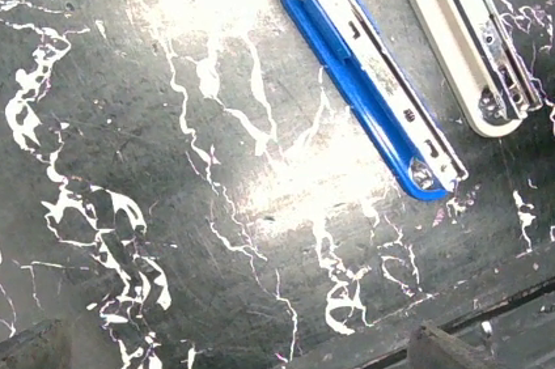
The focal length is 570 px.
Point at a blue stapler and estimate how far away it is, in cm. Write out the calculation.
Position in the image: (323, 5)
Edge pixels: (336, 82), (387, 50)
Size in the image = sqrt((387 - 336)^2 + (82 - 50)^2) = 60 px
Real size ≈ 3.3 cm
Distance = focal length * real size / size in the image = 570 * 3.3 / 60 = 31.4 cm
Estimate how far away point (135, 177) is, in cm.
33.0
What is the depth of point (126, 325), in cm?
35.6
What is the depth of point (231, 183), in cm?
33.9
